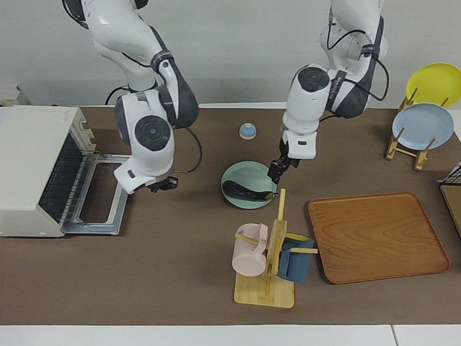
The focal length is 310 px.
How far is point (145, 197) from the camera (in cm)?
99.7
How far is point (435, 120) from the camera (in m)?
1.03
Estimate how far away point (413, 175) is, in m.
1.07
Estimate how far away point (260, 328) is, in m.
0.78
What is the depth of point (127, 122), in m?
0.62
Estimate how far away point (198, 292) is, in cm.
83.1
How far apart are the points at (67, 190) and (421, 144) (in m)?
1.22
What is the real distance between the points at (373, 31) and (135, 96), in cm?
56.5
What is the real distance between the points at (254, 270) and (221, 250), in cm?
22.2
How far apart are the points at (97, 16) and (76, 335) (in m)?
0.76
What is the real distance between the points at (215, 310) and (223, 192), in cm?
35.8
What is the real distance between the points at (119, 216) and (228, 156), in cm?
41.5
